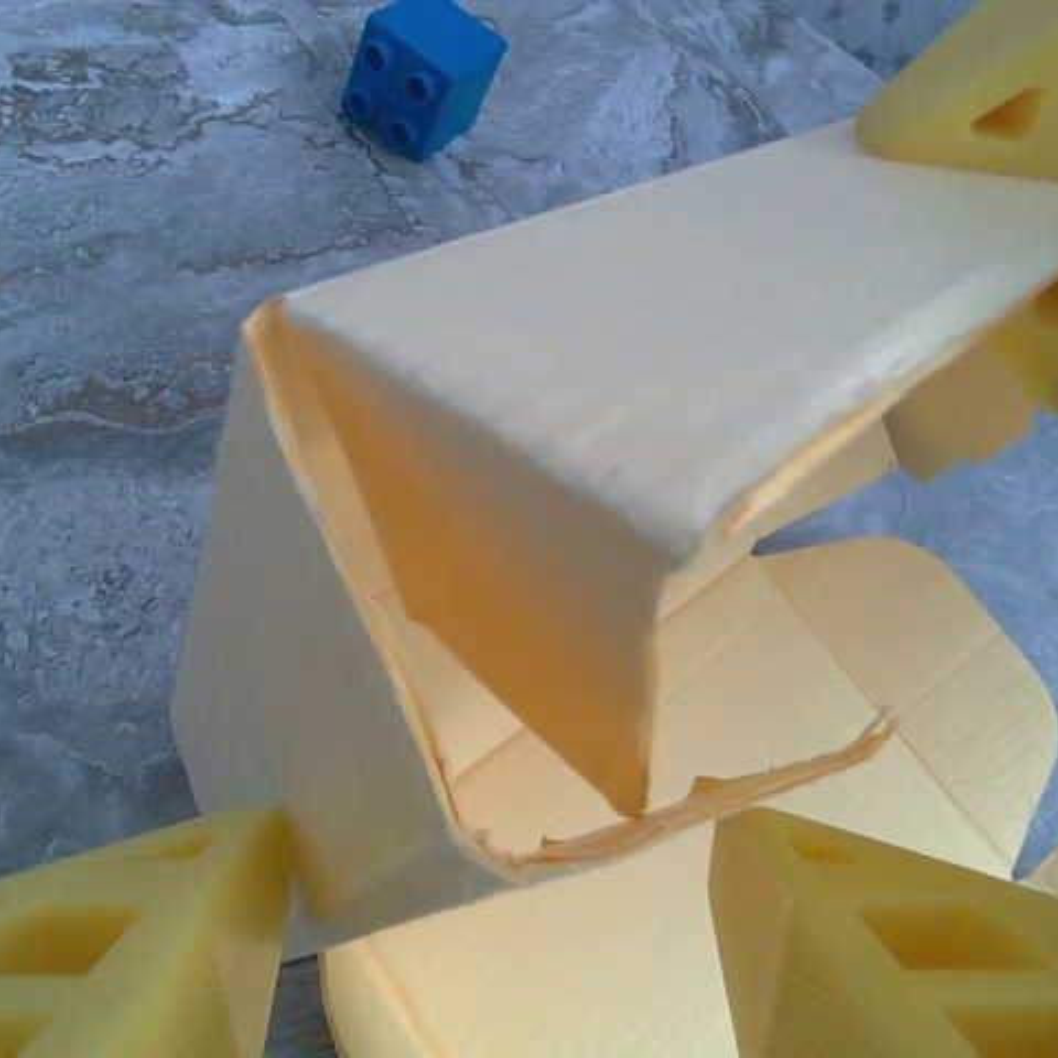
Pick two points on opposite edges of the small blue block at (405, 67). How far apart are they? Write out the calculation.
Real size ≈ 4.4 cm
Opposite edges: (359, 44), (480, 105)
Apparent size = sqrt((480 - 359)^2 + (105 - 44)^2) = 136 px
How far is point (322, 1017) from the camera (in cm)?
14.6
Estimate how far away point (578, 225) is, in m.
0.08
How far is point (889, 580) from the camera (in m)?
0.24
